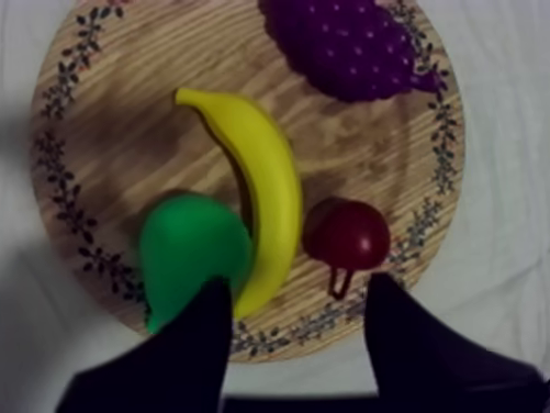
What's the spatial distance between the banana seen at (258, 209) and the pear seen at (190, 252), in cm?
5.3 cm
For the log: distance between the wooden board seen at (133, 120) and the small red fruit seen at (347, 233), in cm?
16.2 cm
Could you tell me how far apart point (513, 315) and point (3, 171) really are, in cm?
46.2 cm
Could you estimate how far the pear seen at (190, 252) is from the camera, in cm?
23.6 cm
how far is it point (426, 23) to point (138, 20)
Answer in cm.
22.0 cm
Say the depth of the banana seen at (258, 209). Answer in cm.
26.5 cm
If you stretched a string from point (535, 281) straight to point (424, 231), how long would it be, in cm?
16.2 cm
Looking at this photo, what's the depth of the wooden board seen at (133, 120), in cm?
27.3 cm
